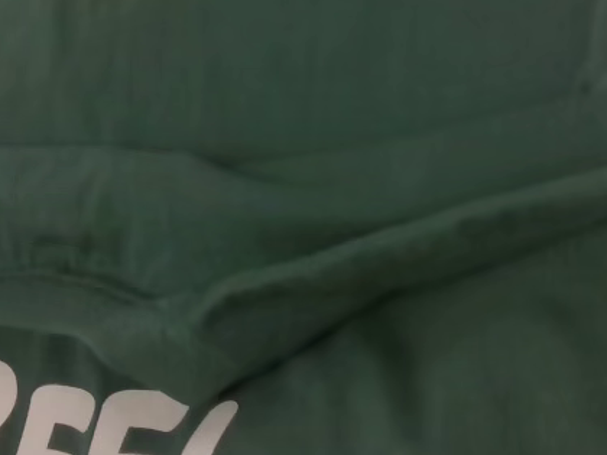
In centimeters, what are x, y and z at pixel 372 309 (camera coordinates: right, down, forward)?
(1.9, 2.3, 24.8)

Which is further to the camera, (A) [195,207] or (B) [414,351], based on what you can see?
(A) [195,207]

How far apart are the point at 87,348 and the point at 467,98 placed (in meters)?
0.150

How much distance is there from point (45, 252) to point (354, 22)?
14.2 cm

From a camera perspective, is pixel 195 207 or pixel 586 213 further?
pixel 195 207

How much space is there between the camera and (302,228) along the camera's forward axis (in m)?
0.273

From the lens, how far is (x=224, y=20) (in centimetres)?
32.8

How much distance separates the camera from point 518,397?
0.729ft

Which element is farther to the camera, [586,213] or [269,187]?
[269,187]

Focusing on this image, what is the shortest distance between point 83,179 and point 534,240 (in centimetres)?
17.7

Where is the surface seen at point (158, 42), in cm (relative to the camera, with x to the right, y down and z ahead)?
(-5.7, -7.3, 34.2)

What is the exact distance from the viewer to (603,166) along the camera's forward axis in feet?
0.774

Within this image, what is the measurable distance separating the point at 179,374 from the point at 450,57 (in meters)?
0.128

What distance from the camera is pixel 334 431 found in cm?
23.8

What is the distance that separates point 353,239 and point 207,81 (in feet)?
0.317

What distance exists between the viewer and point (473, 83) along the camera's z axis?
266 mm

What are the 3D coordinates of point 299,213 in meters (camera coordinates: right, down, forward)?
(-0.001, -0.005, 0.276)

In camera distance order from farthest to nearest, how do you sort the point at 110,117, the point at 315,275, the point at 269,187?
the point at 110,117
the point at 269,187
the point at 315,275

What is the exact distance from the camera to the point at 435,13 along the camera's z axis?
0.282 meters

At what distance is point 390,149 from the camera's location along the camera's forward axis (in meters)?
0.270

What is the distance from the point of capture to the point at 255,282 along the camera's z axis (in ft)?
0.831

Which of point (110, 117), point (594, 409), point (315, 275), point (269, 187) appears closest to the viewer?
point (594, 409)

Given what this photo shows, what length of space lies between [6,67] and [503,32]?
224 millimetres
